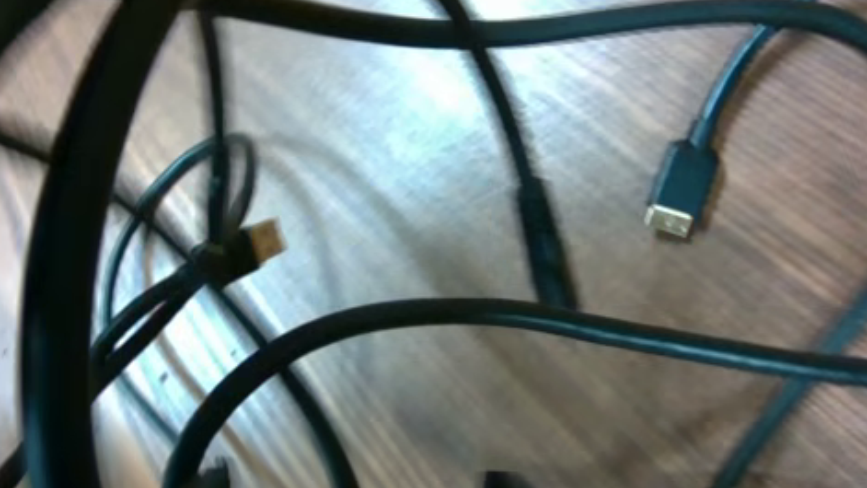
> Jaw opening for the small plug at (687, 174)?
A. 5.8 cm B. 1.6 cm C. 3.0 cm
B.
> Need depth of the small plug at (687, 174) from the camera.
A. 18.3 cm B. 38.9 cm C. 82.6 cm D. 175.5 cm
A.
